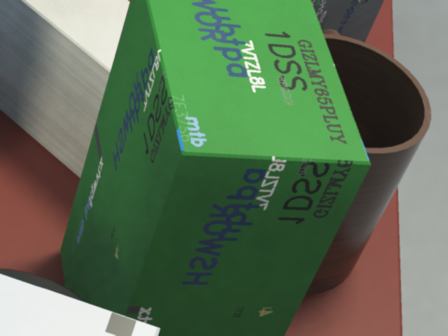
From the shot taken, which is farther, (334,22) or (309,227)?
(334,22)

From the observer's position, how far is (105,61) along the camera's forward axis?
556mm

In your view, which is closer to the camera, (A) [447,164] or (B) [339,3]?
(B) [339,3]

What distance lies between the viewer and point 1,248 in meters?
0.558

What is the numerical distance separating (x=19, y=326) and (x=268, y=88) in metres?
0.181

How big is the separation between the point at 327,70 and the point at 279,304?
89 millimetres

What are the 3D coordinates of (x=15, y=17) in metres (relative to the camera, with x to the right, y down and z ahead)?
(-0.096, -0.069, 0.579)

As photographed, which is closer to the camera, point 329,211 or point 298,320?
point 329,211

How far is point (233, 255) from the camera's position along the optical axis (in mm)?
439

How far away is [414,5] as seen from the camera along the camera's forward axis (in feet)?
7.363

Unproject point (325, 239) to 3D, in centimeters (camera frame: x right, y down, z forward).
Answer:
(3.6, 2.5, 44.3)

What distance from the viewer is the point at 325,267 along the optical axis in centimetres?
57.6

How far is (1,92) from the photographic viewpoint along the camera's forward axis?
0.611m

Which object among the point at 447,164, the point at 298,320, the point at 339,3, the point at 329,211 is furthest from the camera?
the point at 447,164

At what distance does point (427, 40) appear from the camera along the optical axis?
2.180 metres

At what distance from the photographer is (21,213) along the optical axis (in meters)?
0.575

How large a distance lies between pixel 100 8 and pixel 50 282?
0.193 metres

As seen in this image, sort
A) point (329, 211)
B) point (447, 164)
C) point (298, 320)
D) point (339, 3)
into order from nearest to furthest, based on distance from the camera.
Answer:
point (329, 211) < point (298, 320) < point (339, 3) < point (447, 164)

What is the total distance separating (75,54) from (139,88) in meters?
0.122

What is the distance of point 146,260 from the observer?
432 mm

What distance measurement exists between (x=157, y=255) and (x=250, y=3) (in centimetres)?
9.9

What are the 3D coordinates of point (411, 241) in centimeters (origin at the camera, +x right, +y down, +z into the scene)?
(27.0, 10.6, 182.1)

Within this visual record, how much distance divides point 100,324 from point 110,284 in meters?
0.200
